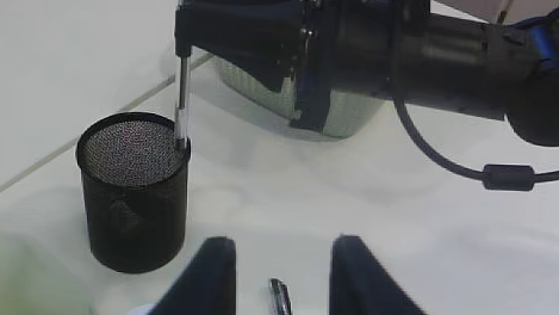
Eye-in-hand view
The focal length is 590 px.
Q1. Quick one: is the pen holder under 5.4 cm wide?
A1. nope

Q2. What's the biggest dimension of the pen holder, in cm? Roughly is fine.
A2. 13

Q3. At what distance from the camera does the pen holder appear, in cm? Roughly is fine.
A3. 41

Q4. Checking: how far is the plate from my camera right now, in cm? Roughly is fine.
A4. 41

